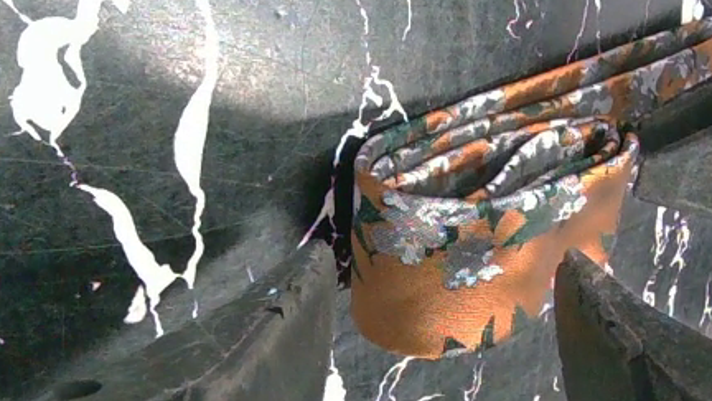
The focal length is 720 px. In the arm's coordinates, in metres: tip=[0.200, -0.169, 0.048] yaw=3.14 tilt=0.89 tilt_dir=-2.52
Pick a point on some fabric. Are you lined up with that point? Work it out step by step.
Fabric: at (493, 182)
Spot straight below the gripper: (430, 252)
Error right in the image: about 0.026 m
Error up in the image: about 0.006 m
Image right, in the arm's axes = (cos(yaw), sin(yaw)) = (cos(3.14), sin(3.14)) = (-1.000, 0.002)
Image up, in the arm's axes = (-sin(yaw), cos(yaw)) = (-0.002, -1.000)
Move = error right * image right + error up * image up = 0.026 * (-1.000, 0.002) + 0.006 * (-0.002, -1.000) = (-0.026, -0.006) m
Goal = tip + move = (0.200, -0.169) + (-0.026, -0.006) = (0.174, -0.175) m
Length of the move = sqrt((-0.026)^2 + (-0.006)^2) = 0.027 m
Lined up (within 0.02 m)? 0.027 >= 0.02, so no
